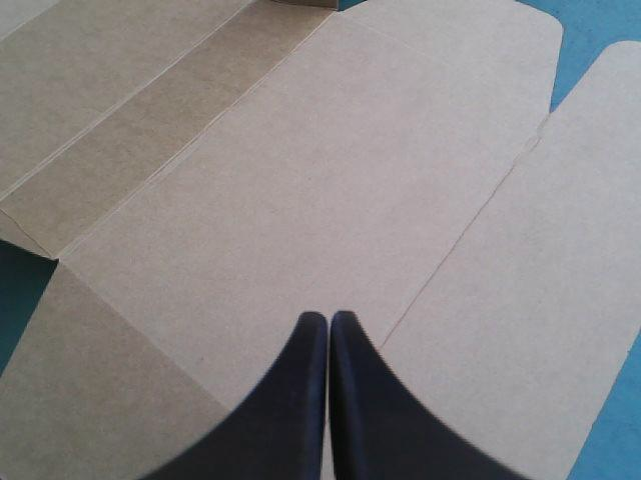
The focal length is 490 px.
<question>Relative to the camera, is point <371, 432> nearer than point <524, 411>?</question>
<answer>yes</answer>
<question>Judging by depth only, is point <386, 432> nearer to the viewer than point <195, 114>?</question>
<answer>yes</answer>
<question>How far into the scene is point <349, 63>, counting from the camera?</question>
<answer>Somewhere near 38.5 centimetres.</answer>
<question>What's the camera depth reading for point <444, 125>?</question>
<answer>I'd estimate 34.2 centimetres.</answer>
<question>I want to know how far point <561, 111> is from the camera.</question>
<answer>About 33.9 centimetres.</answer>
